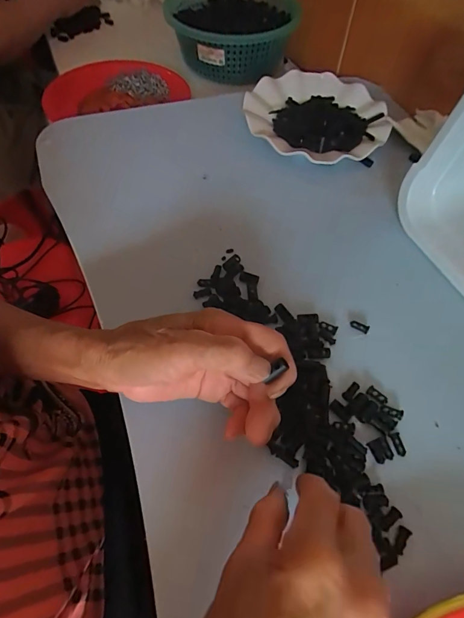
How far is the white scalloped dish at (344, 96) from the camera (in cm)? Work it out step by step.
Opposite edges: (244, 97), (389, 136)
Actual size ≈ 19.2 cm
Apparent size = √((389 - 244)² + (136 - 97)²) = 150 px
Focal length ≈ 370 px
Distance from the camera = focal length · actual size / apparent size = 370 · 19.2 / 150 = 47.4 cm
